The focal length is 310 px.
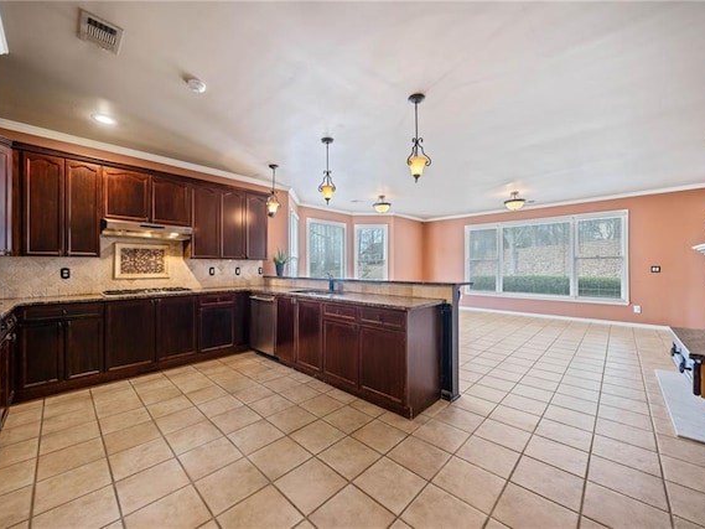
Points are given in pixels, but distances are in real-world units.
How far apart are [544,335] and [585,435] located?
11.8ft

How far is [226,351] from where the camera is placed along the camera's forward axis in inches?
164

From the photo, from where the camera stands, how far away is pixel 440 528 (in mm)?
1490

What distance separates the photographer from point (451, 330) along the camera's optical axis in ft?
9.60

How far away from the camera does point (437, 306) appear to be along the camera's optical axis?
2.94 m

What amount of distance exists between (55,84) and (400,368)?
12.1 feet

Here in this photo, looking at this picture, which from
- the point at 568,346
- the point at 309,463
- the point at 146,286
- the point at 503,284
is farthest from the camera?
the point at 503,284

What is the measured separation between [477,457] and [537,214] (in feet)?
22.1

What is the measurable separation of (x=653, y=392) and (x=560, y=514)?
2437mm

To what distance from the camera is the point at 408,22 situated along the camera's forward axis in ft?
6.12

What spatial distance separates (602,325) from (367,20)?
7.19m

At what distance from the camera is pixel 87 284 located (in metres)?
3.55

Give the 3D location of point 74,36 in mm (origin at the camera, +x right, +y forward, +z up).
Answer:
(-1814, 1975, 1488)

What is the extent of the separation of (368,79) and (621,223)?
6.49 meters

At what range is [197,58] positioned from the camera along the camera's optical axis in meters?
2.19

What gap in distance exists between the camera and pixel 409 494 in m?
1.71

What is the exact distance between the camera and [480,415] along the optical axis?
263 cm

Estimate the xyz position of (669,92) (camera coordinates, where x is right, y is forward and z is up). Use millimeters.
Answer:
(2656, 2658, 1445)

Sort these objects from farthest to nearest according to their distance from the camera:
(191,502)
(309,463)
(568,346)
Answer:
(568,346) → (309,463) → (191,502)

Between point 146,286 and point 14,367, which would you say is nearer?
point 14,367

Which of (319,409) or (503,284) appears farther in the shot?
(503,284)

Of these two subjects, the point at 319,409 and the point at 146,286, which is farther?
the point at 146,286

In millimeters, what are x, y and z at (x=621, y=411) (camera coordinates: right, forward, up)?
(2310, 2718, -1270)
